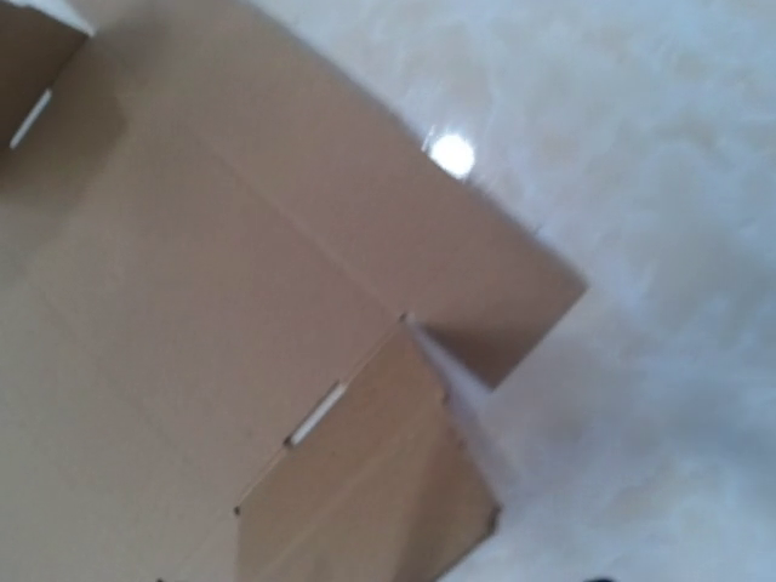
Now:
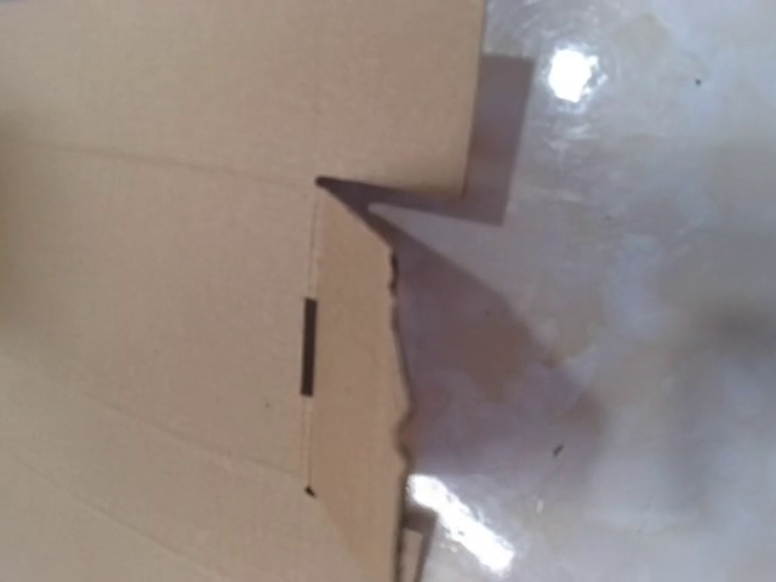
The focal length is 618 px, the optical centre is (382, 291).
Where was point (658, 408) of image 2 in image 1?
[486, 465]
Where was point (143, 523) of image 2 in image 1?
[37, 539]
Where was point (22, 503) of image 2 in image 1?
out of view
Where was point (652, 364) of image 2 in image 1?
[483, 431]
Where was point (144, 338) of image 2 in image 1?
[59, 373]
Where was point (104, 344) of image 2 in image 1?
[19, 374]
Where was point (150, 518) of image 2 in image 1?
[44, 535]
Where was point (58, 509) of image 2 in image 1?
out of view
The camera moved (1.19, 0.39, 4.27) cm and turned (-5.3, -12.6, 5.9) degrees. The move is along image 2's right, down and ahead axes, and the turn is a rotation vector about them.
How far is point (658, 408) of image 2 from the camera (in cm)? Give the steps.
Match in image 1: (486, 465)
Lens distortion: too large to triangulate
Depth by eye: about 14.8 cm
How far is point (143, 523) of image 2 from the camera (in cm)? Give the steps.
Match in image 1: (37, 539)
Lens distortion: too large to triangulate
Depth by eye: about 22.5 cm
